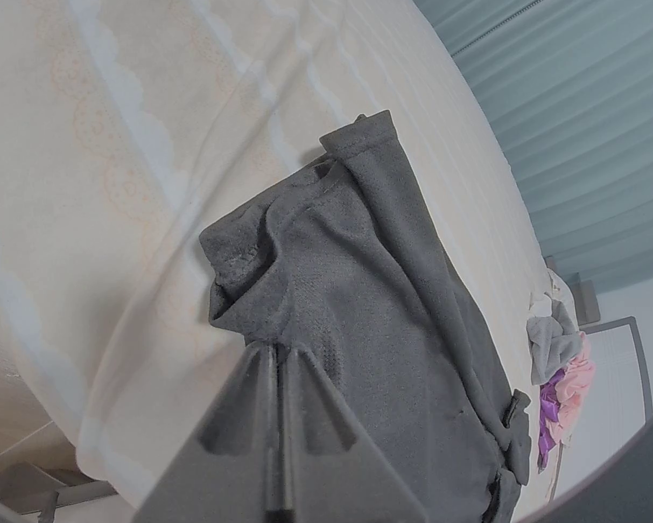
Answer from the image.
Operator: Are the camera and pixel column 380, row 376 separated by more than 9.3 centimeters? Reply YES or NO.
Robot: YES.
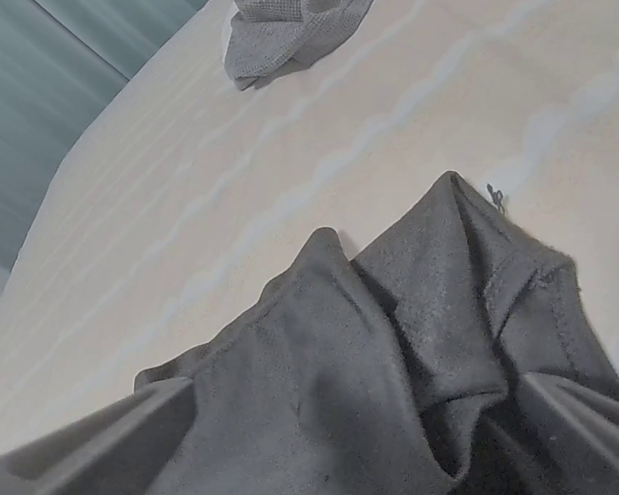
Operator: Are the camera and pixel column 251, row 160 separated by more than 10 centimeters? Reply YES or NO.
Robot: YES.
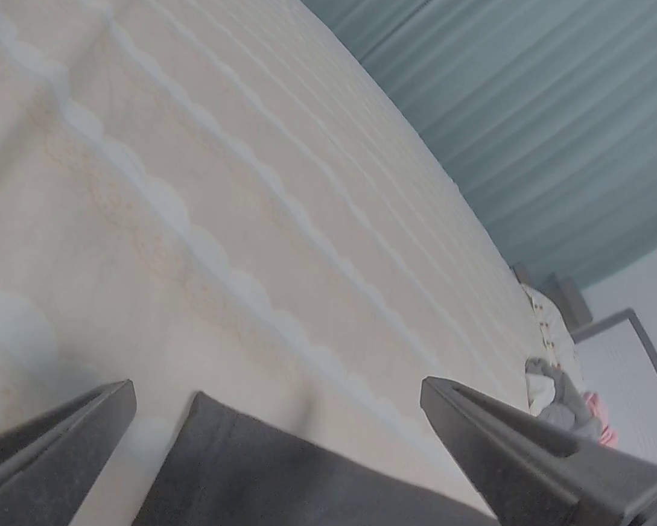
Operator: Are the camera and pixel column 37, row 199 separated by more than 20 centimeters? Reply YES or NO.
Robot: NO.
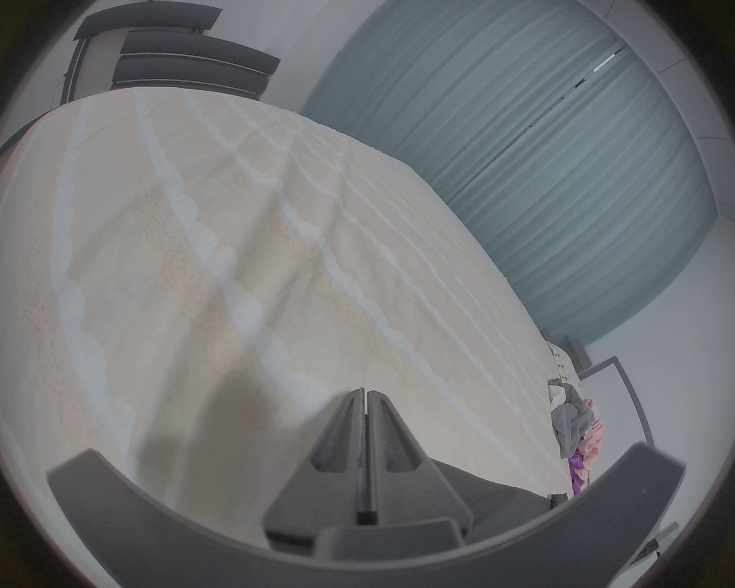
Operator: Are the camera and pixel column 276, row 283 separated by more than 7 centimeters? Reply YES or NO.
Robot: YES.
